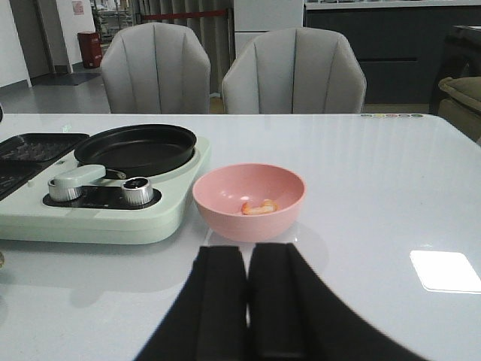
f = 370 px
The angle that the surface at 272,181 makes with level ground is 60 deg.
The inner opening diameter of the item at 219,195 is 127 mm.
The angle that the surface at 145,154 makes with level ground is 1 deg.
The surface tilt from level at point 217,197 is 60 deg.
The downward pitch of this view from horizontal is 26 deg.
